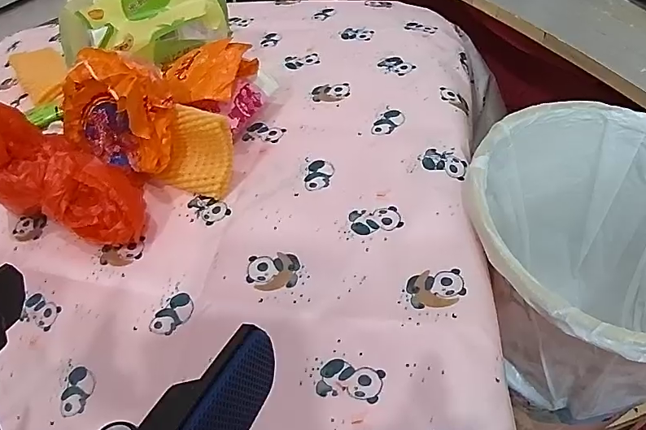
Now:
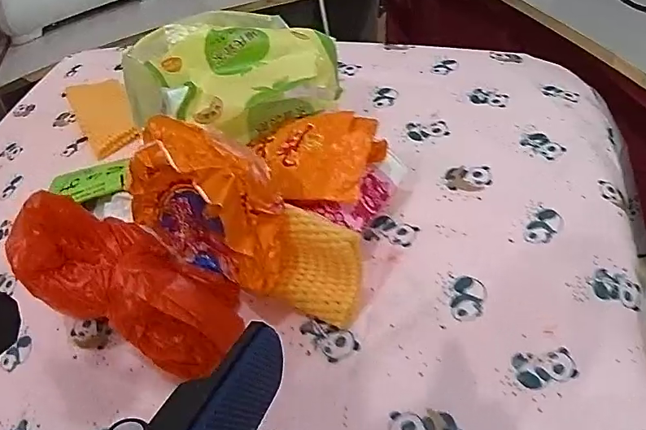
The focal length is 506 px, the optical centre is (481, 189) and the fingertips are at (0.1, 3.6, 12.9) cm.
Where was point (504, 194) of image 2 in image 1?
[359, 102]
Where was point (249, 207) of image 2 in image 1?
[148, 107]
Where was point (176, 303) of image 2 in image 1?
[92, 176]
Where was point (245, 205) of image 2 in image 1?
[146, 105]
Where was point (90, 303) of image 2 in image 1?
[29, 191]
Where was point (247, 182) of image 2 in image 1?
[147, 85]
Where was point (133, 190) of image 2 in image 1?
[64, 108]
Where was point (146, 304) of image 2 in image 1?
[70, 179]
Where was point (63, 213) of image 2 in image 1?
[11, 122]
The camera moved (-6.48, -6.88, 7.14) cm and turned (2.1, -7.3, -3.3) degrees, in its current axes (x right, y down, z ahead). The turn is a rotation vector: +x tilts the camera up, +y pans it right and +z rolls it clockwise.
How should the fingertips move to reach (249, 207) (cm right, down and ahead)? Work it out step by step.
Same point in image 1: (148, 107)
Lens distortion: too large to triangulate
Depth by eye ≈ 25.2 cm
Right of the camera ≈ -12.5 cm
Down from the camera ≈ 1.0 cm
From the fingertips = (right, down, depth) - fingertips = (-12.5, 1.0, 25.2) - (0.1, 3.6, 12.9) = (-12.6, -2.6, 12.3) cm
Is that point where the fingertips would close? no
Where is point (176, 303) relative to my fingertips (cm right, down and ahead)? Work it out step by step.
Same point in image 1: (92, 176)
Lens distortion: too large to triangulate
Depth by eye ≈ 21.5 cm
Right of the camera ≈ -15.2 cm
Down from the camera ≈ 5.7 cm
From the fingertips = (right, down, depth) - fingertips = (-15.2, 5.7, 21.5) - (0.1, 3.6, 12.9) = (-15.3, 2.1, 8.6) cm
Is that point where the fingertips would close? no
